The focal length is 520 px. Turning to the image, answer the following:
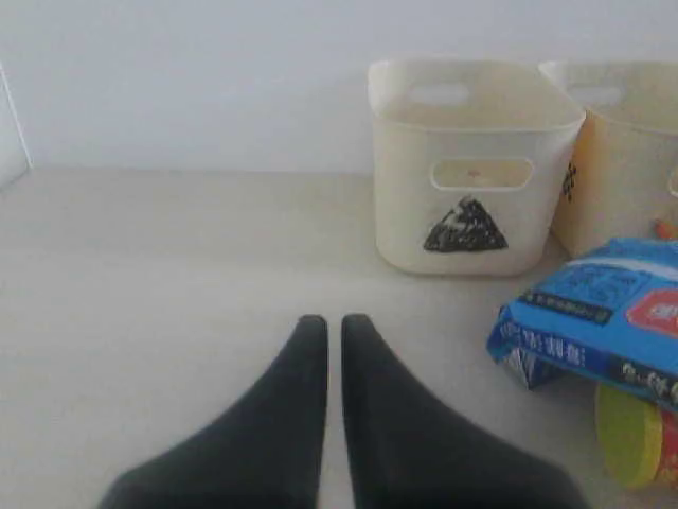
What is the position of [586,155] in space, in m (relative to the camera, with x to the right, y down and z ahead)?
(0.218, -0.066, 0.459)

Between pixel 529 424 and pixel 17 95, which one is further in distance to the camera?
pixel 17 95

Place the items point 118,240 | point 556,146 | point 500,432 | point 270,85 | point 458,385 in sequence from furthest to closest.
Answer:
point 270,85, point 118,240, point 556,146, point 458,385, point 500,432

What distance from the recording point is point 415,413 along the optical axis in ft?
0.241

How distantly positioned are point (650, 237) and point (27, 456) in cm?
49.3

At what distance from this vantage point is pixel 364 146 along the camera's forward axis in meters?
0.679

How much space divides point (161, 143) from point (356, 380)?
2.159 ft

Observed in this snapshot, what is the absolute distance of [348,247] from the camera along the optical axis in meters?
0.537

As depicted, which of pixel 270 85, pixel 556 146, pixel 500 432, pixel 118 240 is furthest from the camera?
pixel 270 85

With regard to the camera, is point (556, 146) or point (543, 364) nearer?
point (543, 364)

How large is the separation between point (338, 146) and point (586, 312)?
0.440 m

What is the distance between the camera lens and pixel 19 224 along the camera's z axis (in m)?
0.568

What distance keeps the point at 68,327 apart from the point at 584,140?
45.9cm

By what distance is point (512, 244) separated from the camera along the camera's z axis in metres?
0.474

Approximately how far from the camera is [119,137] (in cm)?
68.4

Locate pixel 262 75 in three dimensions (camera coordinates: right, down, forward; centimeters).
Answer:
(-9.1, -18.8, 63.6)

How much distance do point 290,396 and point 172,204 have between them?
22.50 inches

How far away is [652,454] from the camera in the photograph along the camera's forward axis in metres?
0.267

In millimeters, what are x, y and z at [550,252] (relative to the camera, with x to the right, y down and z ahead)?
(216, 22, 532)

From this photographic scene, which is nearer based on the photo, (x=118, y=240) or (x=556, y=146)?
(x=556, y=146)

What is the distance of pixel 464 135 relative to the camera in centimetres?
40.1

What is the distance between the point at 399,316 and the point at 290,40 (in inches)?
14.12

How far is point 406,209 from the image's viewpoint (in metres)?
0.455
